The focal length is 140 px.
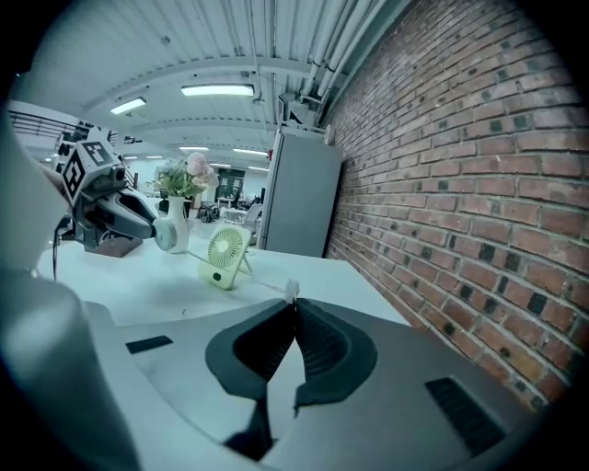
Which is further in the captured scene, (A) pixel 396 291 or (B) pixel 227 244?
(A) pixel 396 291

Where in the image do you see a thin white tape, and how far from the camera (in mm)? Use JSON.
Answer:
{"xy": [241, 275], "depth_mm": 390}

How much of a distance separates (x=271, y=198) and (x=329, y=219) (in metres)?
0.48

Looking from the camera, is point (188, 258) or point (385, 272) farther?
point (385, 272)

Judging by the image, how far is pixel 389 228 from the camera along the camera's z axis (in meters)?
0.57

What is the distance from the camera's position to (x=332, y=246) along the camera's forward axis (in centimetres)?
115.9

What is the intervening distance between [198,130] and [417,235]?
5.24 metres

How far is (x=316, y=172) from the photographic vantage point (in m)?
1.02

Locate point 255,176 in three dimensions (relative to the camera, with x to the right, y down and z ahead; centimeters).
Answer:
(-120.6, -166.2, 390.6)

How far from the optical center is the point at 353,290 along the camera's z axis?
416 millimetres

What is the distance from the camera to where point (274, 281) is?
0.40 m

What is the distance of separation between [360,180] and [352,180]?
0.12m

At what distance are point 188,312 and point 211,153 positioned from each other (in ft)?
16.44

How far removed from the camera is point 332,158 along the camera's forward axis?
101.4 cm

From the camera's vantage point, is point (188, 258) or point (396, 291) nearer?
point (188, 258)

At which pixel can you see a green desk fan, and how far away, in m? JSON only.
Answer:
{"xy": [225, 255], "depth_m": 0.340}

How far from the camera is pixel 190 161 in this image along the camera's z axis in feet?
1.16

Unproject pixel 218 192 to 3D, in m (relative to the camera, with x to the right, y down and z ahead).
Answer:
(-2.430, -1.235, 3.979)

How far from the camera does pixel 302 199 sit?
3.462 feet
